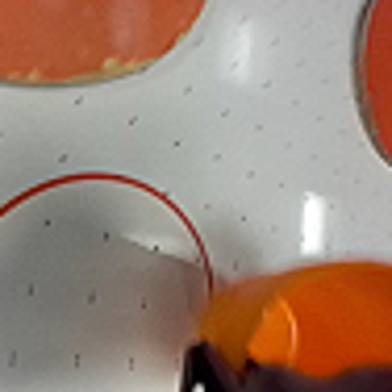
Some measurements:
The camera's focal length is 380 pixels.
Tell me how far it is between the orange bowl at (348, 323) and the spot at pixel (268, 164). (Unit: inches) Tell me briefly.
Estimated: 3.5 in.
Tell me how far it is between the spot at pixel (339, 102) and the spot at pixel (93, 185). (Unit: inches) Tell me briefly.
Estimated: 7.2 in.
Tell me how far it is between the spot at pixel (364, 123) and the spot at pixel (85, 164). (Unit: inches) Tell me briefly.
Estimated: 8.3 in.
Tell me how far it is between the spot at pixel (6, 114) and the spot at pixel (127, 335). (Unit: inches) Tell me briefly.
Estimated: 4.0 in.
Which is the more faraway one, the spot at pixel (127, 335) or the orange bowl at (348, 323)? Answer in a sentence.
That would be the orange bowl at (348, 323).
